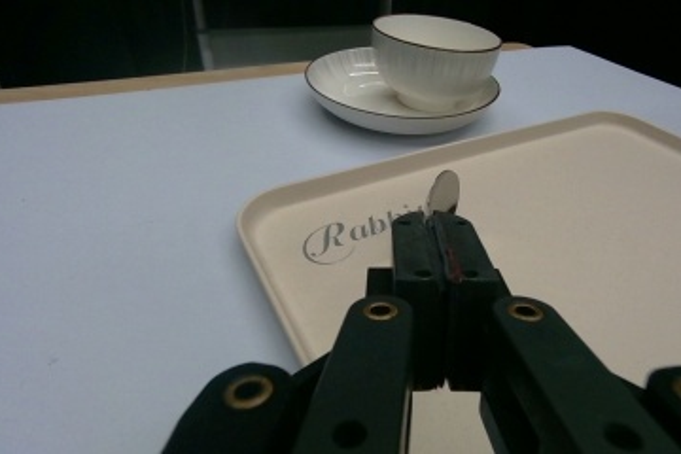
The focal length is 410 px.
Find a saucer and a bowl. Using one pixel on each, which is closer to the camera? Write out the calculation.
Saucer: pixel (352, 93), depth ≈ 40.5 cm
Bowl: pixel (436, 52), depth ≈ 31.9 cm
Comparison: 31.9 < 40.5
Closer: bowl
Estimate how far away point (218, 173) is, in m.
0.294
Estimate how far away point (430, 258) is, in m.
0.092
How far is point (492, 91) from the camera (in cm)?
37.3
